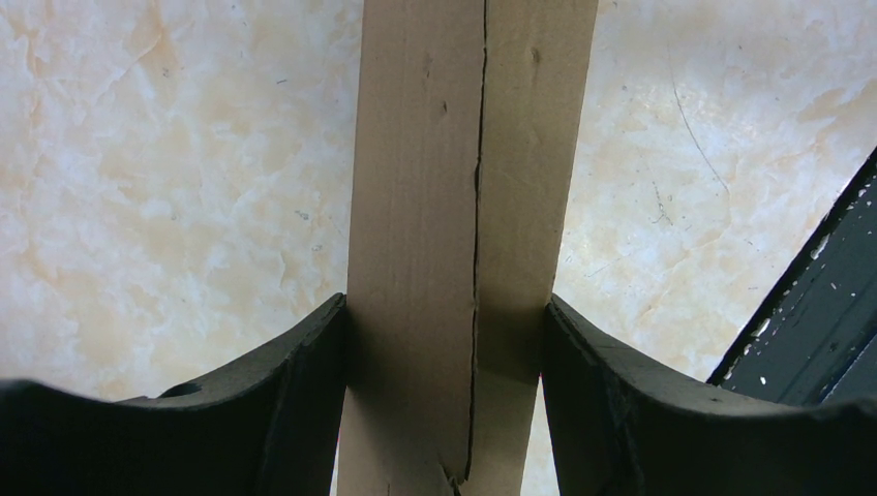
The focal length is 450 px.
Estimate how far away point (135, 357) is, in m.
0.351
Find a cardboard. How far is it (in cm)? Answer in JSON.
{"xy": [466, 136], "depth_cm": 10.1}
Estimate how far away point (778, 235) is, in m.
0.292
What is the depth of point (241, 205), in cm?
31.9
